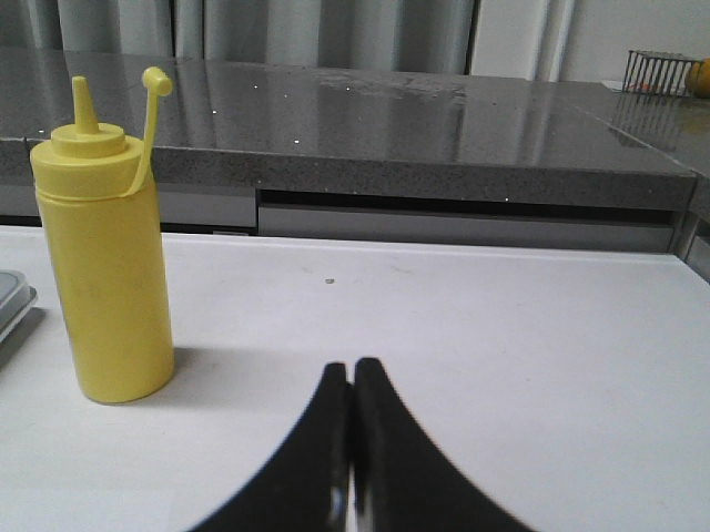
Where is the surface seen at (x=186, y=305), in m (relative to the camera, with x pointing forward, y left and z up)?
(0.470, 0.142, -0.045)

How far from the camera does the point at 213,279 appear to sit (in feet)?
1.673

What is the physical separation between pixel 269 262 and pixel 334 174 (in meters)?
0.111

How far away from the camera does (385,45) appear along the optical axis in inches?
43.27

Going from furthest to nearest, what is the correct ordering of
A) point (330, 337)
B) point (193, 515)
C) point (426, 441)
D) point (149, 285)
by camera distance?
point (330, 337) → point (149, 285) → point (193, 515) → point (426, 441)

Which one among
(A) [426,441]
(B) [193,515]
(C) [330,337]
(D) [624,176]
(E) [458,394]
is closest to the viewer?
(A) [426,441]

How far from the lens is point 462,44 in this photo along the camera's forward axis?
1078 mm

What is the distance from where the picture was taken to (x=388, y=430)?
84 mm

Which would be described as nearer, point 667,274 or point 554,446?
point 554,446

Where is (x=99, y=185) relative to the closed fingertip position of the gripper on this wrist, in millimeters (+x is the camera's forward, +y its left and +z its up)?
(180, 139, 68)

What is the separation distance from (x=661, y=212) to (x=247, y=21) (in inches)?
33.05

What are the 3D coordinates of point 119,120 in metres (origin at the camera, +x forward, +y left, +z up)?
(0.635, 0.269, 0.153)

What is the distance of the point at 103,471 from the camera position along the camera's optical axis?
0.313 meters

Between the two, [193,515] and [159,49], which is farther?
[159,49]

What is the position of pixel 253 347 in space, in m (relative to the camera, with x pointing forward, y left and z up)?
(0.423, 0.076, -0.073)

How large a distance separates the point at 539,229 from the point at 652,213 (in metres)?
0.123

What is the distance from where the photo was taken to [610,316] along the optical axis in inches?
19.35

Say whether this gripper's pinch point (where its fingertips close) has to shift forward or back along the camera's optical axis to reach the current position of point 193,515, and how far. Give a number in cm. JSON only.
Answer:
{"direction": "forward", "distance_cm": 17.5}

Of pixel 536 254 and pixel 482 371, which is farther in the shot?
pixel 536 254

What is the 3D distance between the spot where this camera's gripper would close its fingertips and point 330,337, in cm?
32.7

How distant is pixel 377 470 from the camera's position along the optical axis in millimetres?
75

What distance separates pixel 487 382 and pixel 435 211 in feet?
0.822

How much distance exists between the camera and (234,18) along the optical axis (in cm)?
107.0

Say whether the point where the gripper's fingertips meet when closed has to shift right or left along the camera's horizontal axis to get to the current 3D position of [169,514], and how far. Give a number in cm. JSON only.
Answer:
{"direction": "left", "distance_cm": 10.0}

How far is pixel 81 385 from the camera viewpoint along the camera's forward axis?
0.362m

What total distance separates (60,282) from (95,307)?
0.083 ft

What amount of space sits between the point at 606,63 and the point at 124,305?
106.8 cm
